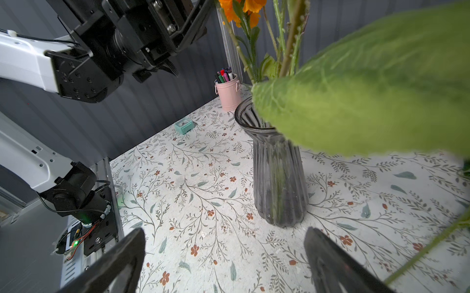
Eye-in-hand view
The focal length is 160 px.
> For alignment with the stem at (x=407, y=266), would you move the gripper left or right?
Right
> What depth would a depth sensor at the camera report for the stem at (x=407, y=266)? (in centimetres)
22.7 cm
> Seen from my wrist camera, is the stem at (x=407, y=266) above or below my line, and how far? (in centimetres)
15.4 cm down
